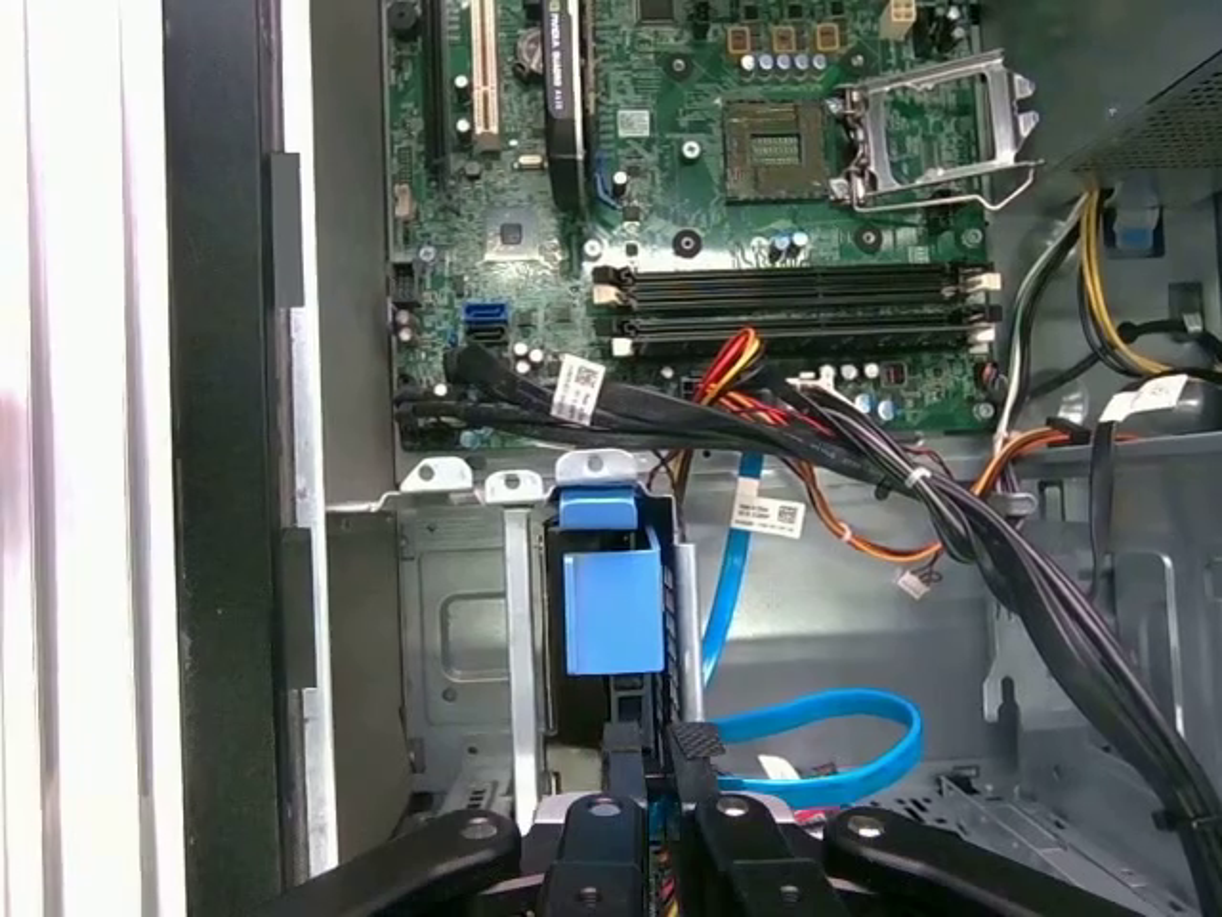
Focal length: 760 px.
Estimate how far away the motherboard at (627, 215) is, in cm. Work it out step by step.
Real span: about 24.1 cm
Opposite edges: (390, 215), (984, 215)
Span in pixels = 984 - 390 = 594 px
Distance from the camera = focal length * real span / span in pixels = 760 * 24.1 / 594 = 30.8 cm
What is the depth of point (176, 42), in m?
0.147
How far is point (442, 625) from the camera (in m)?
0.314
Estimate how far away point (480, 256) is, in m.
0.305
